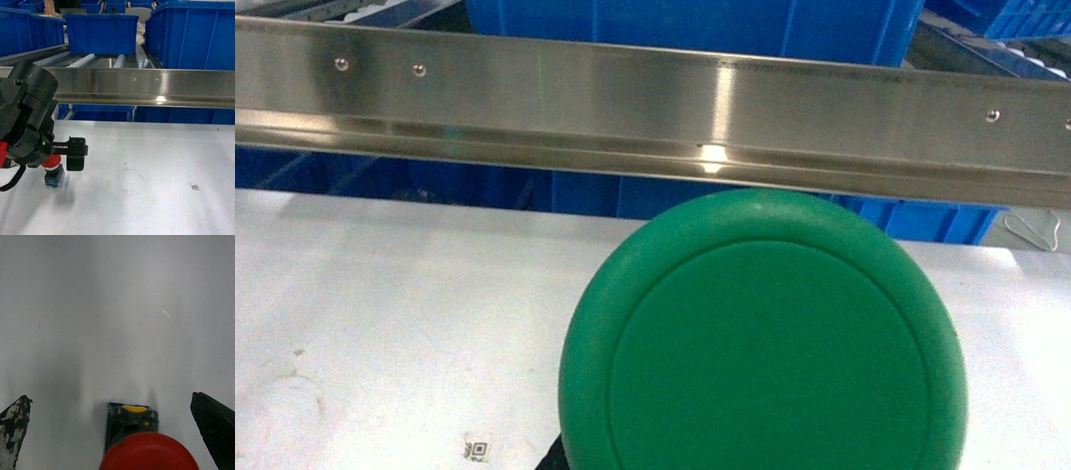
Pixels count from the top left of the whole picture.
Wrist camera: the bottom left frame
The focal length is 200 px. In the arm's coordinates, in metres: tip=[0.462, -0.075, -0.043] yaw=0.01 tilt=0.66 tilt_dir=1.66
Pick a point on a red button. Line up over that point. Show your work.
Red button: at (148, 453)
Going straight down, the gripper lands at: (110, 395)
Gap right in the picture ≈ 0.012 m
Gap up in the picture ≈ -0.015 m
Picture right, in the arm's axes = (cos(yaw), sin(yaw)) = (cos(0.01), sin(0.01)) = (1.000, 0.010)
Picture up, in the arm's axes = (-sin(yaw), cos(yaw)) = (-0.010, 1.000)
Move = gap right × picture right + gap up × picture up = 0.012 × (1.000, 0.010) + (-0.015) × (-0.010, 1.000) = (0.012, -0.015) m
Target = tip + move = (0.462, -0.075) + (0.012, -0.015) = (0.474, -0.090) m
Distance to move = √(0.012² + (-0.015)²) = 0.019 m
Lined up before the move (within 0.02 m)? 0.019 < 0.02, so yes
